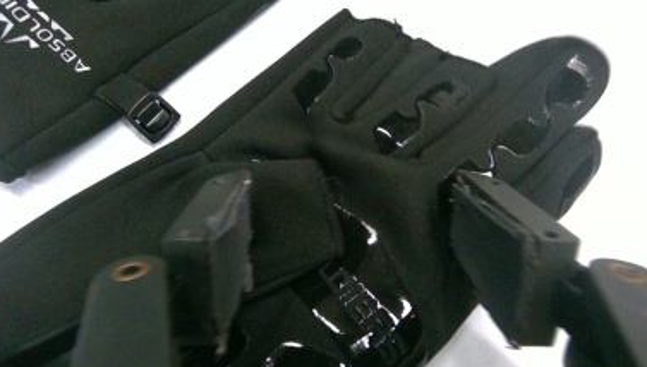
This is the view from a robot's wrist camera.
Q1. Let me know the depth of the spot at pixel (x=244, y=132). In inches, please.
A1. 4 inches

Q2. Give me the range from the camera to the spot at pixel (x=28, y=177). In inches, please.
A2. 5 inches

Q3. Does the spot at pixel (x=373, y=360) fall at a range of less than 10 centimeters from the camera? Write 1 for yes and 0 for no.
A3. 1

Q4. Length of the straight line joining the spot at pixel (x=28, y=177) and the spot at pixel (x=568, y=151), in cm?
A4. 17 centimeters

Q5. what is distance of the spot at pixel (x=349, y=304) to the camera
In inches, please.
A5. 3 inches

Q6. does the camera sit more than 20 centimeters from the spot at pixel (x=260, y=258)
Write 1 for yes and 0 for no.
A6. 0

